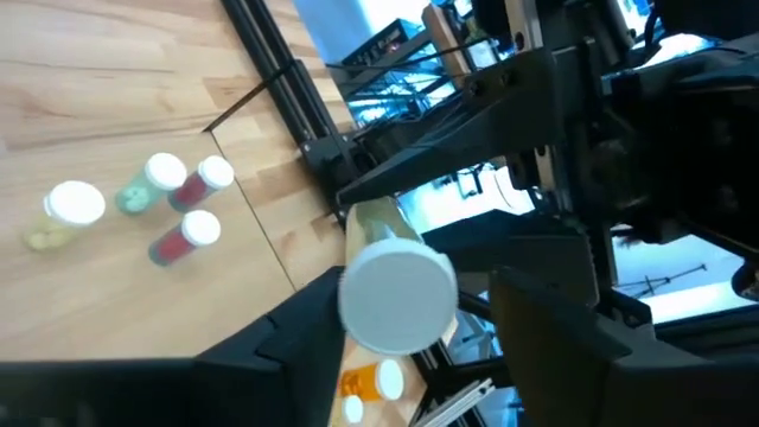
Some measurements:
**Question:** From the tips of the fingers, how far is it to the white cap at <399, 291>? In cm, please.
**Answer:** 2.3 cm

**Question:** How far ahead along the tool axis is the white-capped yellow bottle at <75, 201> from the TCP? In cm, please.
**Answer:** 11.2 cm

